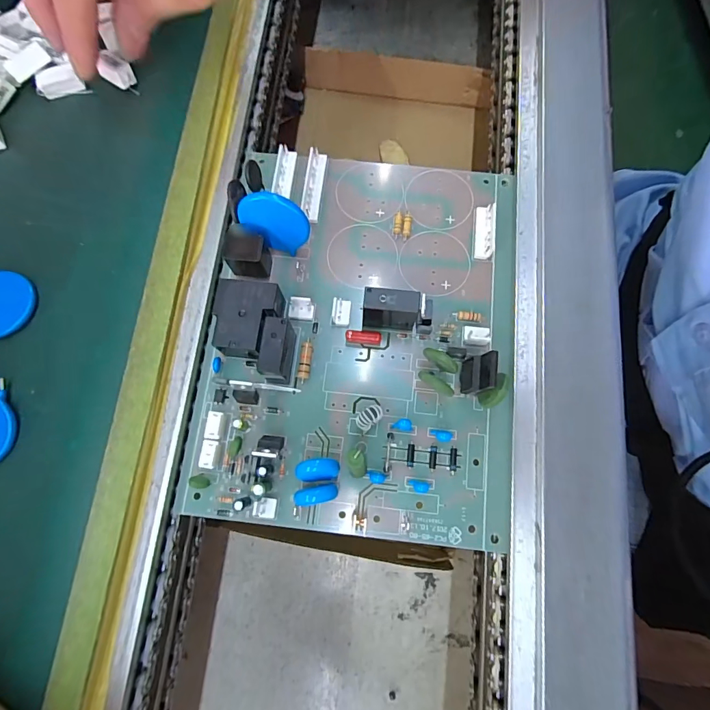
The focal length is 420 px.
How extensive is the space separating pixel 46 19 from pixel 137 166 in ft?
0.211

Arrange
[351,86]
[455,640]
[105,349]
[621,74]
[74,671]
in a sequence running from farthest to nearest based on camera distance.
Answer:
[621,74] → [351,86] → [455,640] → [105,349] → [74,671]

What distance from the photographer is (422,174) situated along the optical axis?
22.1 cm

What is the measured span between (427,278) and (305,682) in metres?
0.253

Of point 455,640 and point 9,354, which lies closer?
point 9,354

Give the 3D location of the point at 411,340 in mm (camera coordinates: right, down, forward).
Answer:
(27, -7, 199)

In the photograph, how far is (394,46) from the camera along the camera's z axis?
376mm

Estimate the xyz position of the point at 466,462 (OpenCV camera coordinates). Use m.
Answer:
(0.050, 0.048, 0.186)

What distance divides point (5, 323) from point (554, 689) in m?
0.275

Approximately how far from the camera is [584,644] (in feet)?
0.513

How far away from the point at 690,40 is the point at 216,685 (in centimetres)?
179.5

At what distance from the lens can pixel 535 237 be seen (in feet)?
0.671

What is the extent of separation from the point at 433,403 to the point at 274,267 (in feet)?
0.335

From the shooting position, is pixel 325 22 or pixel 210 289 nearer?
pixel 210 289

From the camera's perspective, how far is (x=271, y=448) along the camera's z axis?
17.6 centimetres

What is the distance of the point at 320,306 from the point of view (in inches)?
8.00

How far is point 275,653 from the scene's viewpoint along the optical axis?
0.258 metres

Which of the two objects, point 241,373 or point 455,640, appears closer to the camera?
point 241,373

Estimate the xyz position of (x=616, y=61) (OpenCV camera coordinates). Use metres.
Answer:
(0.826, -0.928, 1.315)

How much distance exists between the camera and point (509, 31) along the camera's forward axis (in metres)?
0.250

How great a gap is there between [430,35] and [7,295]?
39.4cm

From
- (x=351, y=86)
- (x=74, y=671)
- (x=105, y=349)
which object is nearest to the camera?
(x=74, y=671)

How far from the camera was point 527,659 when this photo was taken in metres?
0.161
